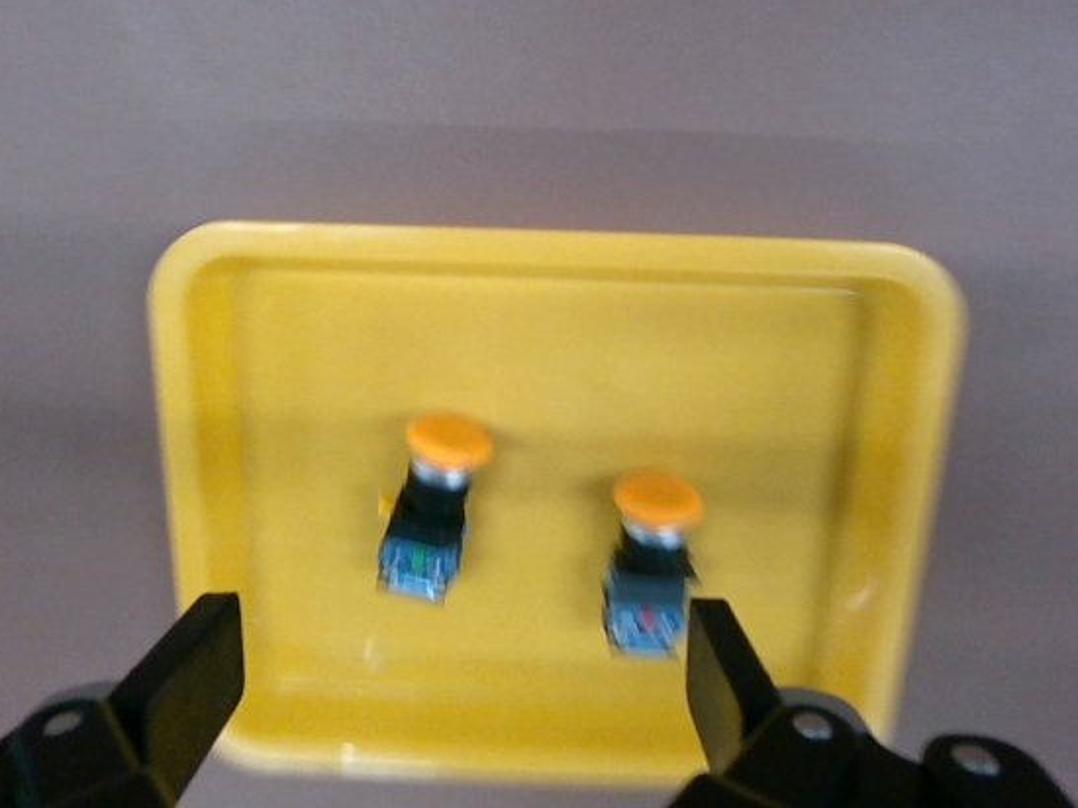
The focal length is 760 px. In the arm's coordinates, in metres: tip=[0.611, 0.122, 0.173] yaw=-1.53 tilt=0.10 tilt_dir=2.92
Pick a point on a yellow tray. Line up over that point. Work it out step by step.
Yellow tray: at (559, 267)
Going straight down, the gripper lands at: (507, 384)
Gap right in the picture: about 0.024 m
Gap up in the picture: about 0.053 m
Picture right, in the arm's axes = (cos(yaw), sin(yaw)) = (cos(-1.53), sin(-1.53)) = (0.041, -0.999)
Picture up, in the arm's axes = (-sin(yaw), cos(yaw)) = (0.999, 0.041)
Move = gap right * picture right + gap up * picture up = 0.024 * (0.041, -0.999) + 0.053 * (0.999, 0.041) = (0.054, -0.022) m
New position = tip + move = (0.611, 0.122) + (0.054, -0.022) = (0.665, 0.100) m
Distance to move = sqrt(0.054^2 + (-0.022)^2) = 0.058 m
Lined up before the move (within 0.02 m)? 0.058 >= 0.02, so no
